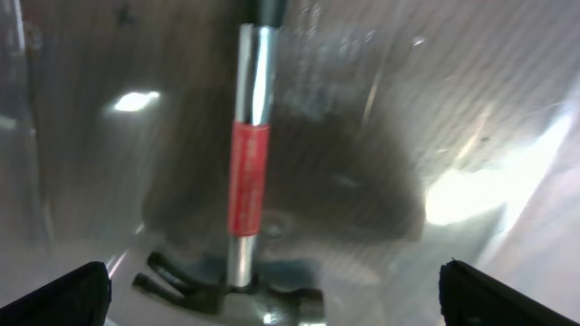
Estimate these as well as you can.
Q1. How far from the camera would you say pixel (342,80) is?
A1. Somewhere near 0.094m.

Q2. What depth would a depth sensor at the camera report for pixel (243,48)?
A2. Approximately 0.083m.

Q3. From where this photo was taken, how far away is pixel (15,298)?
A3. The camera is 0.133m from pixel (15,298).

